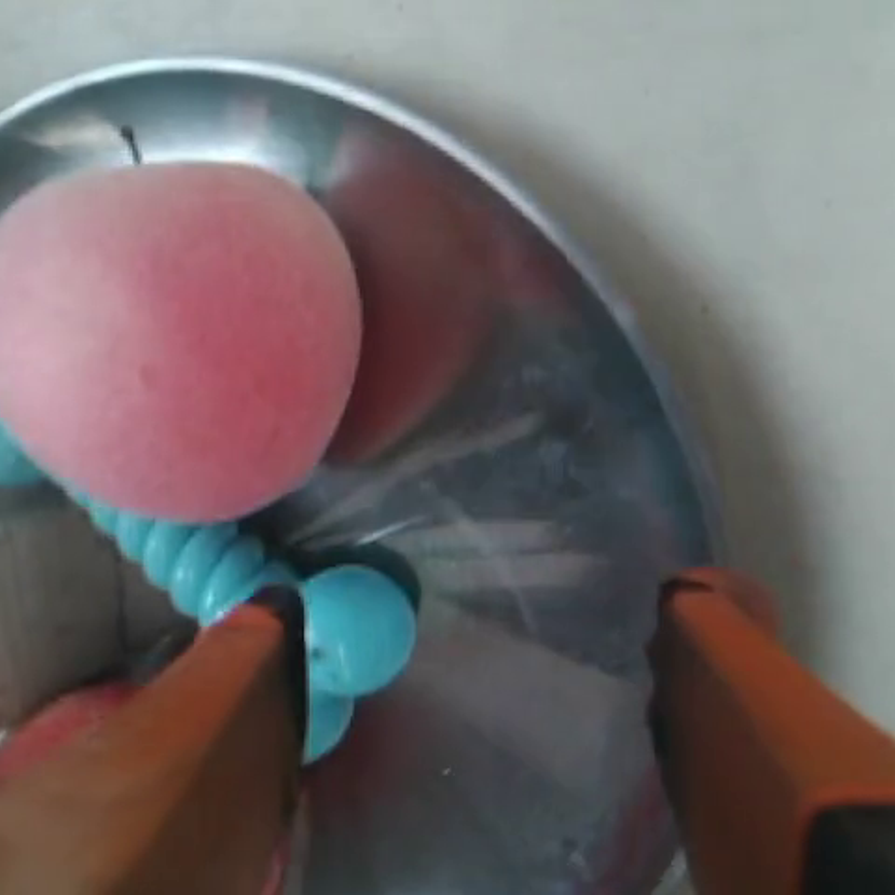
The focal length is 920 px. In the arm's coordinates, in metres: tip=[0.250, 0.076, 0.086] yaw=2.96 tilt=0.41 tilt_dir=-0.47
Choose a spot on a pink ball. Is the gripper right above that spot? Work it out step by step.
Pink ball: at (163, 312)
Going straight down, the gripper lands at: (640, 464)
Offset right in the image ≈ -0.075 m
Offset up in the image ≈ 0.036 m
Image right, in the arm's axes = (cos(yaw), sin(yaw)) = (cos(2.96), sin(2.96)) = (-0.984, 0.181)
Image up, in the arm's axes = (-sin(yaw), cos(yaw)) = (-0.181, -0.984)
Move = offset right × image right + offset up × image up = -0.075 × (-0.984, 0.181) + 0.036 × (-0.181, -0.984) = (0.067, -0.049) m
Goal = tip + move = (0.250, 0.076) + (0.067, -0.049) = (0.317, 0.027) m
Distance to move = √(0.067² + (-0.049)²) = 0.083 m
Lined up (within 0.02 m)? 0.083 ≥ 0.02, so no
